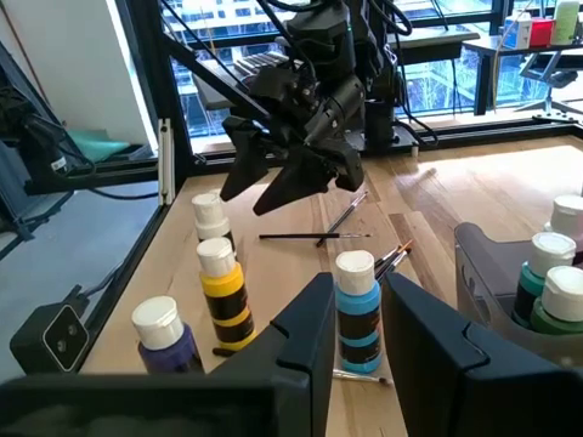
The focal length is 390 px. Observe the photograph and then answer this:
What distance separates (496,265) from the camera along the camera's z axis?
288 mm

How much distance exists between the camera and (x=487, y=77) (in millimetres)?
2371

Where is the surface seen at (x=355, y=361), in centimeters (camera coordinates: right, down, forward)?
(4.9, 10.9, 29.6)

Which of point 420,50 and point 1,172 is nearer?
point 420,50

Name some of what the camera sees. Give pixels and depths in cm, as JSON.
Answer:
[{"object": "tray", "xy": [501, 273], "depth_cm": 28.2}]

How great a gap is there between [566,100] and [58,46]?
14.228 feet

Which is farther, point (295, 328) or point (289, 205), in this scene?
point (289, 205)

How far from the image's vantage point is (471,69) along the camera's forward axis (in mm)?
2848

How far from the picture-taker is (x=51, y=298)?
1.911 meters

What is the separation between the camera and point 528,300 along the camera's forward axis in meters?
0.251

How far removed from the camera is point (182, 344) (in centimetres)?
25.8

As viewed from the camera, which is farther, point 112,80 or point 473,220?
point 112,80

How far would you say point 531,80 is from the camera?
10.565ft

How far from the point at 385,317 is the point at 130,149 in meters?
3.829

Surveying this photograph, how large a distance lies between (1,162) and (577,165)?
9.679 ft

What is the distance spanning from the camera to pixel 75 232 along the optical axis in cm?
252.1

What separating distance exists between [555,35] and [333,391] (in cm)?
253.5

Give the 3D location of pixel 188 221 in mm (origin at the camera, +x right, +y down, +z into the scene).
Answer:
(-146, 4, 577)
